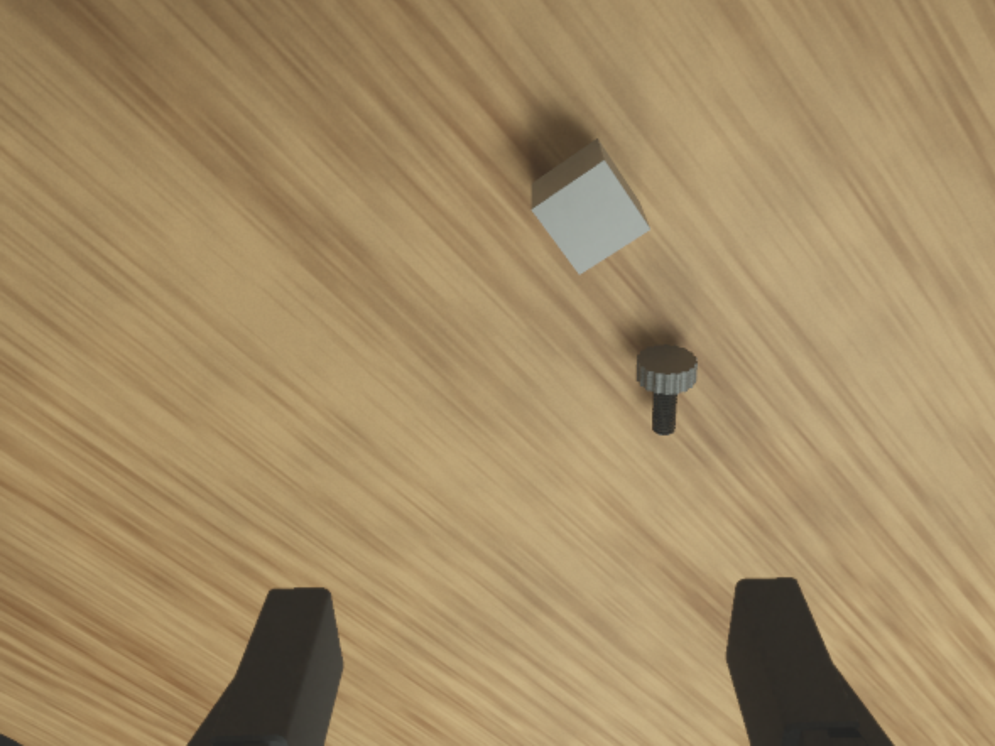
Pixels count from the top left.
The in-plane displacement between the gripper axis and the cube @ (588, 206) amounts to 1.6 centimetres to the right and 4.0 centimetres up.
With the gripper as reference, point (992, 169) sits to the right.
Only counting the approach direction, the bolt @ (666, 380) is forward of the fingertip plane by 11.0 centimetres.
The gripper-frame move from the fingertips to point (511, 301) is 0.6 centimetres to the left, 0.2 centimetres up and 12.9 centimetres forward.
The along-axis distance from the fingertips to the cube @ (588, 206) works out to 10.4 centimetres.
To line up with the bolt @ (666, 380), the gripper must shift right.
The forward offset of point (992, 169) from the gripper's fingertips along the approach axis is 12.6 centimetres.
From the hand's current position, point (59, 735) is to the left.
